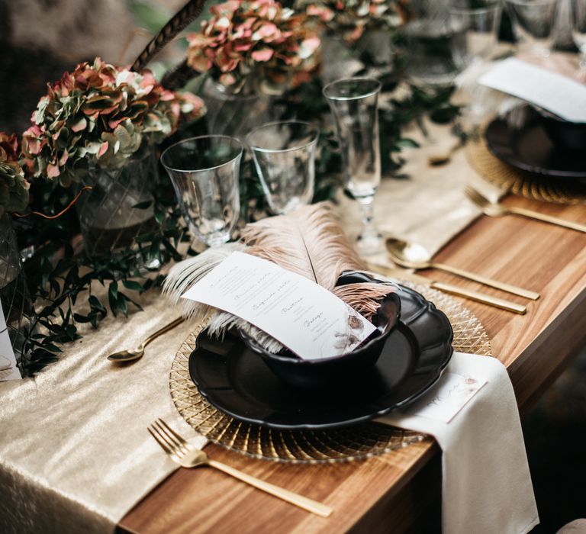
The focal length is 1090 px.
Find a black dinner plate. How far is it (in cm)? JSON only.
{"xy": [338, 400], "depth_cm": 108.8}
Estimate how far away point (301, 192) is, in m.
1.385
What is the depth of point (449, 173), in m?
1.629
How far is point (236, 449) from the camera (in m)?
1.079
